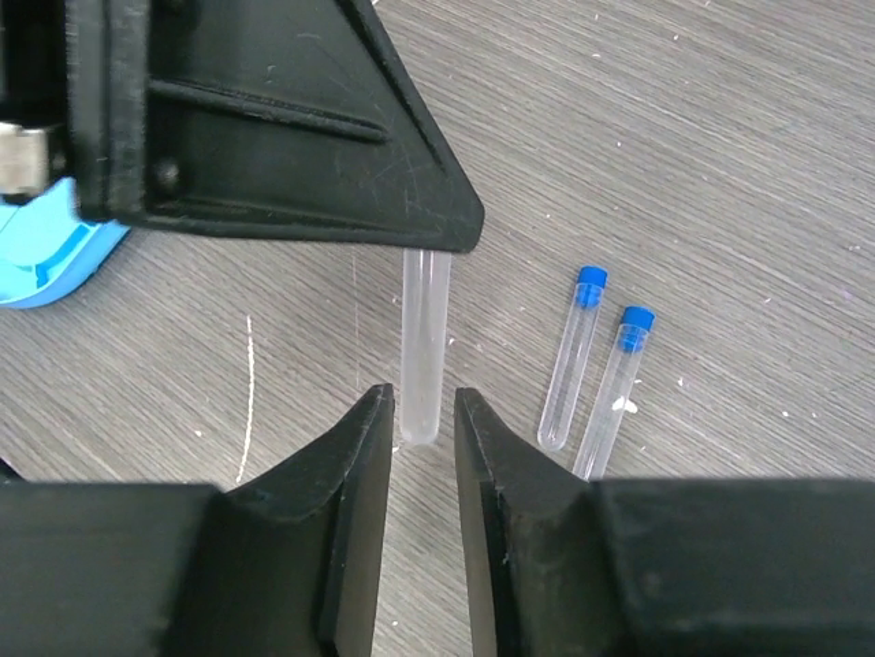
Relative to the gripper, the blue cap at (x=594, y=277) is on the right.
